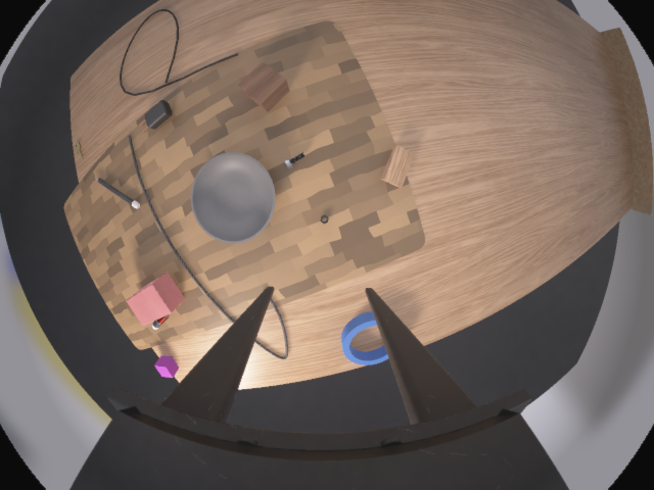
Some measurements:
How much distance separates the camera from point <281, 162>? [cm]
27.5 cm

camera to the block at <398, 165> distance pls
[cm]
26.9 cm

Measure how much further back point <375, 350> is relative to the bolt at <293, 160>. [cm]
10.4 cm

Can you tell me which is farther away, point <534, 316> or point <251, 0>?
Point <534, 316>

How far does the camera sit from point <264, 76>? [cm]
20.6 cm

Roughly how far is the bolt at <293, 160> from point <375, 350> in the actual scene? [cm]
33.0 cm

